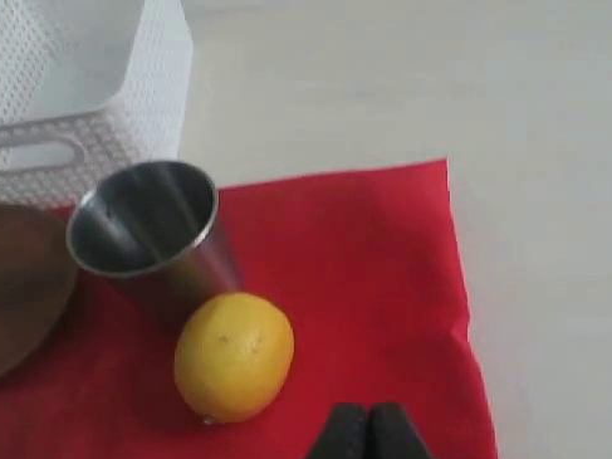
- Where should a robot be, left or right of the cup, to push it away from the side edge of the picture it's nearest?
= left
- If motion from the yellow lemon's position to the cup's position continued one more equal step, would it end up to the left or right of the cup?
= left
